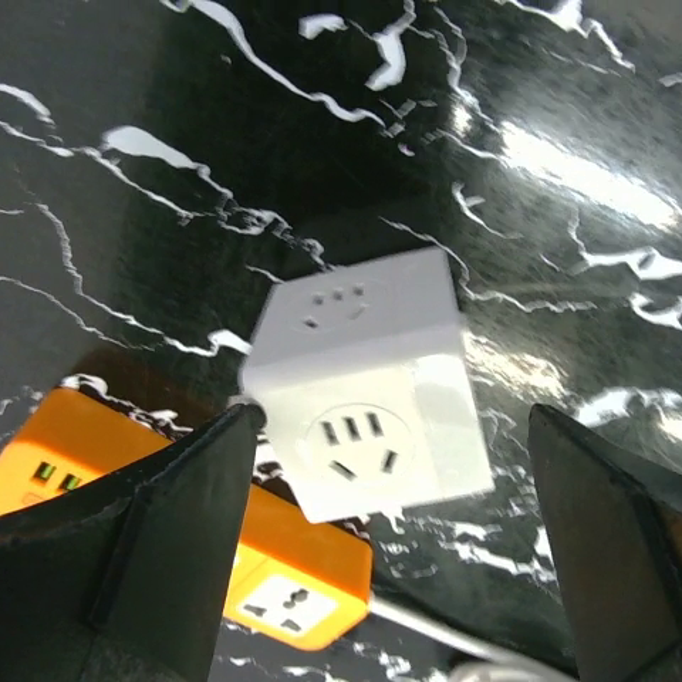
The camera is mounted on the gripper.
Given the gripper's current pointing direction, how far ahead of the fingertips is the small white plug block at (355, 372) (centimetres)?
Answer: 0.6cm
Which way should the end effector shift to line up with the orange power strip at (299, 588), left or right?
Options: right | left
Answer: left
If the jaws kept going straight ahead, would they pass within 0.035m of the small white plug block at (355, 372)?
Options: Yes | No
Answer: Yes
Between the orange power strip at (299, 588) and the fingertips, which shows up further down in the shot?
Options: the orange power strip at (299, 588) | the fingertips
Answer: the orange power strip at (299, 588)
